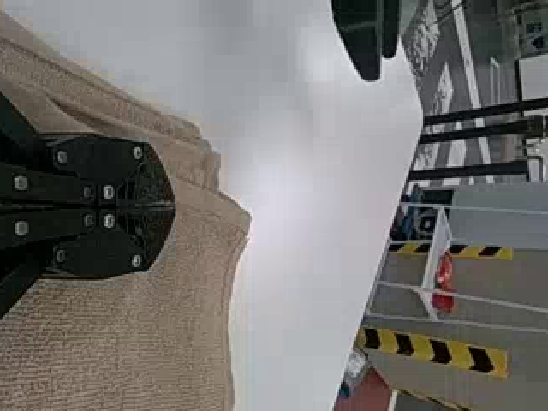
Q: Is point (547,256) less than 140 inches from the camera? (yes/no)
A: Yes.
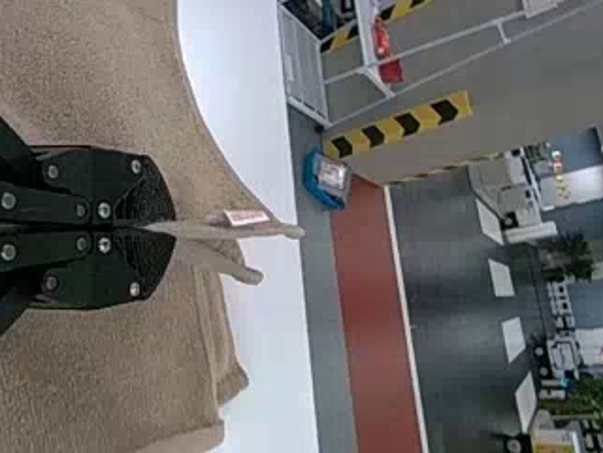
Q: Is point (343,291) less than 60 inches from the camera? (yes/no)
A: No.
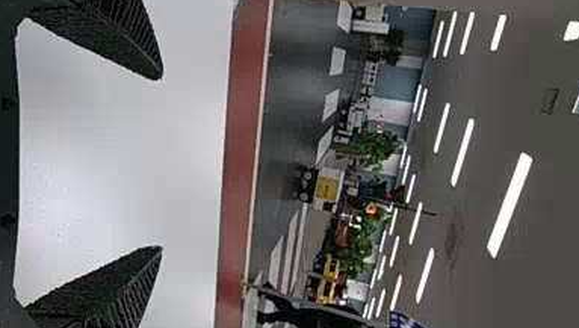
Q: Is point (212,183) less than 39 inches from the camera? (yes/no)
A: Yes.
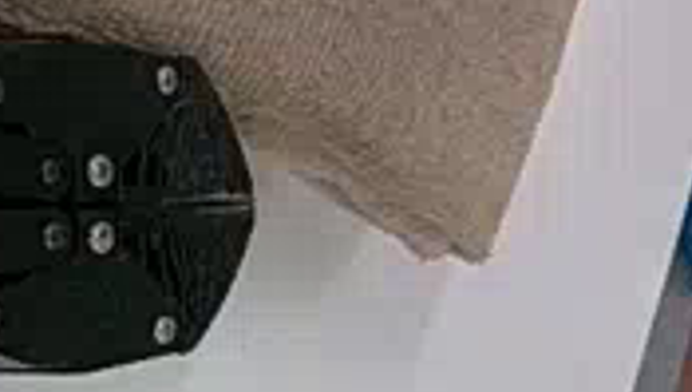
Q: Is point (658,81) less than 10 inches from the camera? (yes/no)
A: No.
